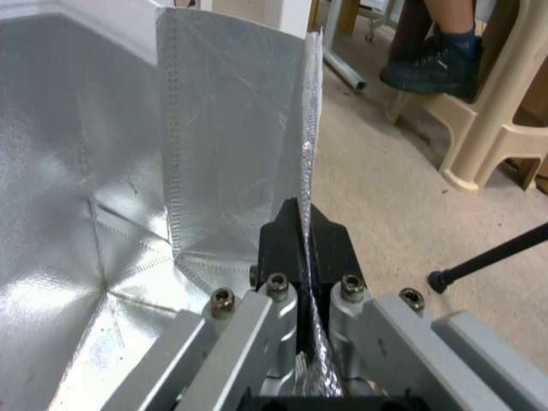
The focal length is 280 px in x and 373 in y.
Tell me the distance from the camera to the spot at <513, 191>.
85cm
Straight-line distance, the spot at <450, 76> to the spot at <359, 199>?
47cm
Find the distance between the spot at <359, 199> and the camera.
60cm
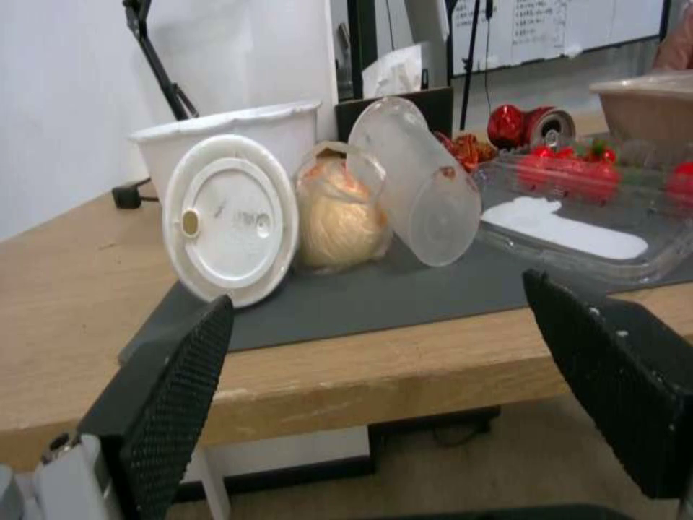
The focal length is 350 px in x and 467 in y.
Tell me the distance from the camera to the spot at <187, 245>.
22cm
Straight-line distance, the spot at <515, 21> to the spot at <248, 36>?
232cm
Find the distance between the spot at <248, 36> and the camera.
70cm
